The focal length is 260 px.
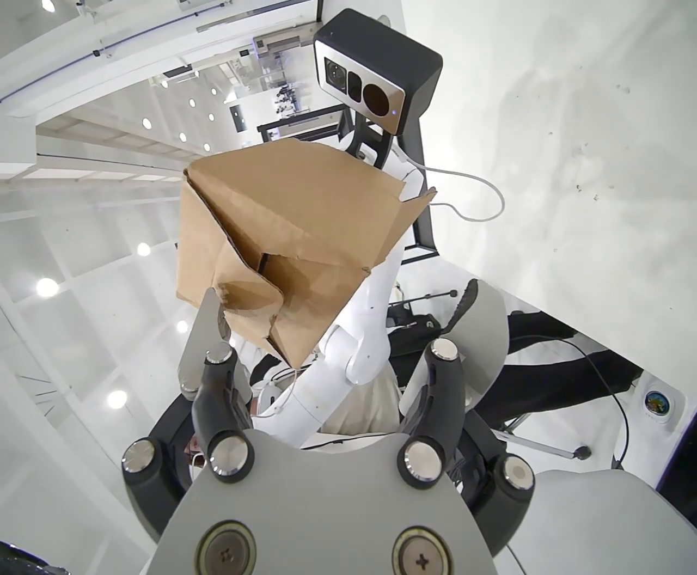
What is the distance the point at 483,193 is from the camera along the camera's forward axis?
15.64 inches

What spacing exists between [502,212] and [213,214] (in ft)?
1.29

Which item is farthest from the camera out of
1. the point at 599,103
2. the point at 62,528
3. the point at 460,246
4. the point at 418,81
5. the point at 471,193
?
the point at 62,528

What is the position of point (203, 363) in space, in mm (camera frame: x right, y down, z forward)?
(-45, 31, 92)

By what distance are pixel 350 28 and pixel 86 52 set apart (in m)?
4.30

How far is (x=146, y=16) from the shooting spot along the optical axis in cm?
264.2

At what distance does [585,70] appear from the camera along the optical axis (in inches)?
7.82

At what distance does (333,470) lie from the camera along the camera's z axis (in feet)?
0.19

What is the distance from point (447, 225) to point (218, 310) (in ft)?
1.75

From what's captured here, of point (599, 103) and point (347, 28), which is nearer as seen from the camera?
point (347, 28)

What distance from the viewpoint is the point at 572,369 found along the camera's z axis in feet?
2.57

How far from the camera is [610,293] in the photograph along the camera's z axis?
0.772 ft

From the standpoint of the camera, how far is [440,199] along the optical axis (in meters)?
0.54

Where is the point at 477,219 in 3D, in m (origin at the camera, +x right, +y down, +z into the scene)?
(0.248, -0.098, 0.433)

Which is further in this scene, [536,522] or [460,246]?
[460,246]

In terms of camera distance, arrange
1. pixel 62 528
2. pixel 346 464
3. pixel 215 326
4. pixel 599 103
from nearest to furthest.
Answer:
pixel 346 464 → pixel 215 326 → pixel 599 103 → pixel 62 528

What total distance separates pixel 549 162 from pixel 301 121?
44.64 inches

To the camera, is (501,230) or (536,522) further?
(501,230)

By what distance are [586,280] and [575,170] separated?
0.382ft

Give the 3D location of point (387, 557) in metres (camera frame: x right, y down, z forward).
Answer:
(0.011, 0.052, 0.045)

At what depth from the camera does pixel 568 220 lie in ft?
0.87

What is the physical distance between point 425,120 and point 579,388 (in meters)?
0.94

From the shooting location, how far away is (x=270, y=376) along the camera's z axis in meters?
0.85
